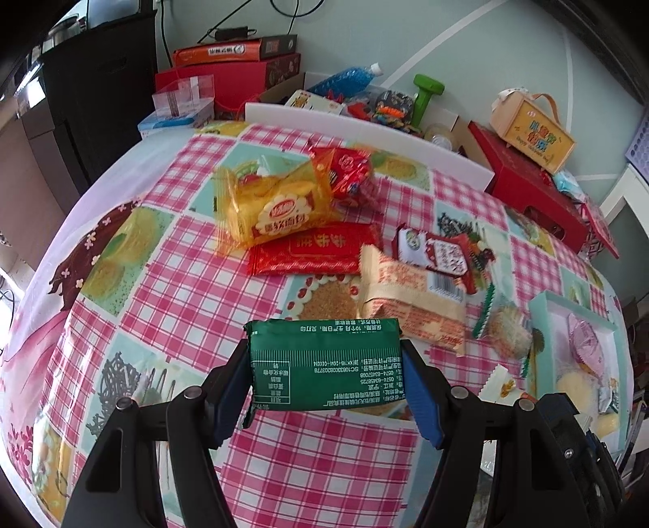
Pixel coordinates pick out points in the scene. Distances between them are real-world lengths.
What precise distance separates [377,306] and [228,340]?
10.6 cm

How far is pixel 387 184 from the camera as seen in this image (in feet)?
0.87

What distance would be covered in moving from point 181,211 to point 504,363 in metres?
0.35

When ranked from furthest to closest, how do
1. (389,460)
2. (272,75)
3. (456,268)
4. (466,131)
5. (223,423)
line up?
1. (466,131)
2. (272,75)
3. (456,268)
4. (389,460)
5. (223,423)

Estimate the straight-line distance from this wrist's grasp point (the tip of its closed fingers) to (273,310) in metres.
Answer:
0.07

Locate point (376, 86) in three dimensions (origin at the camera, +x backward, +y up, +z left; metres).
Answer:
(-0.469, 0.474, -0.130)

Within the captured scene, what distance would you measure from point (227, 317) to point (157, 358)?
65 millimetres

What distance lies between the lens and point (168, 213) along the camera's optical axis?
21.2cm

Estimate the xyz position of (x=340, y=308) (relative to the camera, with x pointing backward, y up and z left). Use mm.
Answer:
(-191, -22, -13)

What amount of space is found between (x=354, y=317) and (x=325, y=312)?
0.02 m

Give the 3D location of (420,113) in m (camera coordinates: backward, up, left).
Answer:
(-0.467, 0.395, -0.230)

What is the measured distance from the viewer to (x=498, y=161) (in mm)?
342

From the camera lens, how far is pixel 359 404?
9.5 centimetres

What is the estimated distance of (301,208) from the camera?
0.18 m

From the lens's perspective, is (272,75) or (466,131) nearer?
(272,75)

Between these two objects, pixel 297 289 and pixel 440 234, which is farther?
pixel 440 234

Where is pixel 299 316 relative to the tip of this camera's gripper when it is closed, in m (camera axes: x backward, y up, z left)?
(-0.052, 0.007, 0.018)

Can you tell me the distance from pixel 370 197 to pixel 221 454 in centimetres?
23.1

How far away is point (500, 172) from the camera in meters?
0.34

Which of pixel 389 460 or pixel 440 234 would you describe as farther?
pixel 440 234

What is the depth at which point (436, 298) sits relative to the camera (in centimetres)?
16.4

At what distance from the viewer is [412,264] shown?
7.67 inches

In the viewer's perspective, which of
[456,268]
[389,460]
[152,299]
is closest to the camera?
[389,460]

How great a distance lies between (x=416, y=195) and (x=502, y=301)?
151 mm

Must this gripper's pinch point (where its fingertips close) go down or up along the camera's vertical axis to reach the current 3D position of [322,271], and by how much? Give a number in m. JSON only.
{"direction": "up", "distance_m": 0.041}

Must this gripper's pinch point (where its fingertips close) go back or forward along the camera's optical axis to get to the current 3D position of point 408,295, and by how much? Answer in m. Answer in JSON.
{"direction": "forward", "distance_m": 0.030}

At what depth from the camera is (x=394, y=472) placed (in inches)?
5.12
